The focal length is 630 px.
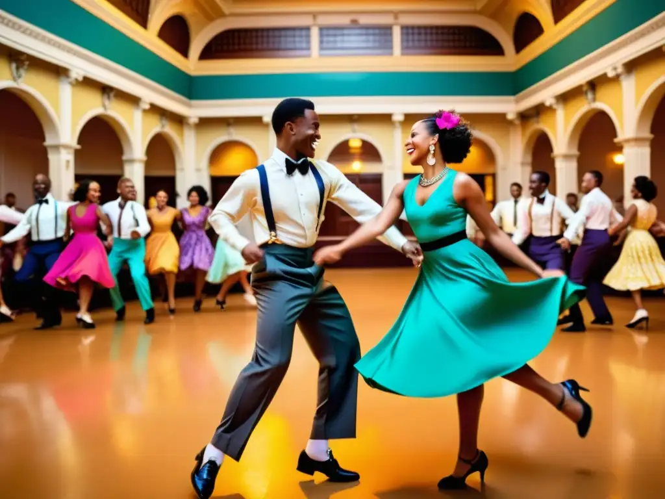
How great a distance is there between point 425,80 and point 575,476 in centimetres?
1368

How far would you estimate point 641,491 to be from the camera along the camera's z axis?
244cm

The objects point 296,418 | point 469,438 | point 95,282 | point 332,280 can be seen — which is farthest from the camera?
point 332,280

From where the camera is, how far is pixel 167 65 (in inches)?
536

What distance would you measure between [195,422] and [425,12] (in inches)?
550

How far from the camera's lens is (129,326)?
23.3 ft

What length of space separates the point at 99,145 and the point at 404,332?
15217 mm

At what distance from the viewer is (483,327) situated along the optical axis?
2.52 m

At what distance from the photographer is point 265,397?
2523mm

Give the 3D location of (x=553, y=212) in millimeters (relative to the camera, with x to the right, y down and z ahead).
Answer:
(2245, -379, 6379)

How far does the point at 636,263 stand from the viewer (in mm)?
6758

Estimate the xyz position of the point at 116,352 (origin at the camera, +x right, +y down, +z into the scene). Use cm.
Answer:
(-191, 91, 555)

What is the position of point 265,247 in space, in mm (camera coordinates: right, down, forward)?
(-277, -9, 2613)

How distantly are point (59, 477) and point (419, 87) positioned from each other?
45.6 ft

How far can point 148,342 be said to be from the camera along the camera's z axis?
238 inches

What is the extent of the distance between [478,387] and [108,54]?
33.4ft

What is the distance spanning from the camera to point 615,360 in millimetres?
4949

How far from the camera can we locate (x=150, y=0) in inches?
484

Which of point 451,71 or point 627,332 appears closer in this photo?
point 627,332

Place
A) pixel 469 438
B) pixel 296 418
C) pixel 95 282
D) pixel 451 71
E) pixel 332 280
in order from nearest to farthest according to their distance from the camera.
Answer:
pixel 469 438
pixel 296 418
pixel 95 282
pixel 332 280
pixel 451 71

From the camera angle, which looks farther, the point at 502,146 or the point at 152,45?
the point at 502,146

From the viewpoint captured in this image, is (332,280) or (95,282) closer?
(95,282)

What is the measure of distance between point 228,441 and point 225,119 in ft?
46.3
